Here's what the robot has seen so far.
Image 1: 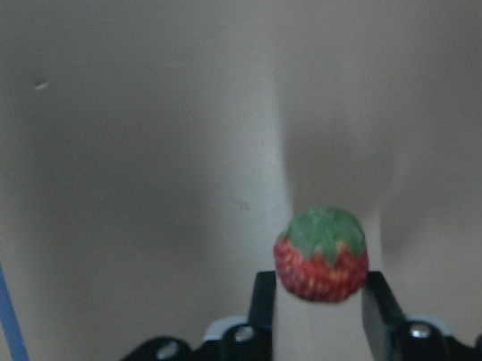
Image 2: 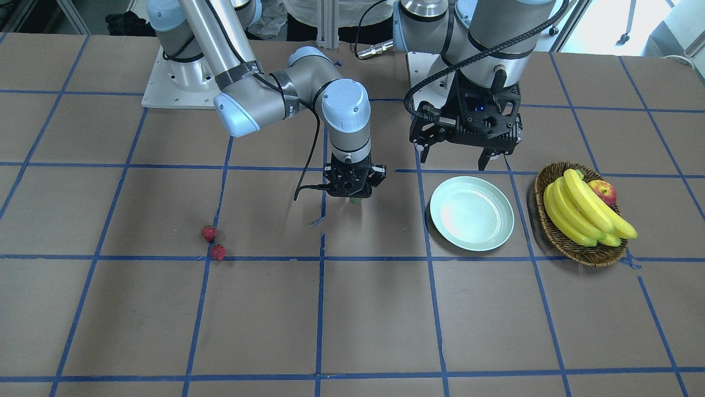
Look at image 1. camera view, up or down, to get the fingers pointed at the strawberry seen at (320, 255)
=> up
